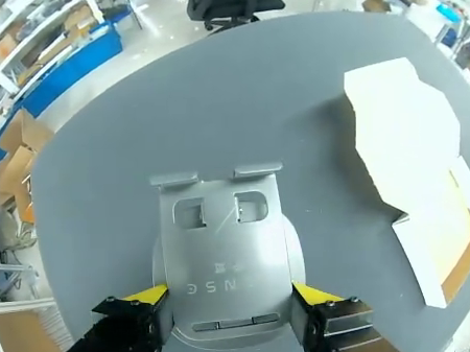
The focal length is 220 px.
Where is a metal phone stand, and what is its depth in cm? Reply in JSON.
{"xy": [229, 253], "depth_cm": 10.5}
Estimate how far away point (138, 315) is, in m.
0.07
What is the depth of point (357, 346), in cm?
5.3
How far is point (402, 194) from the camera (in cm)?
19.4
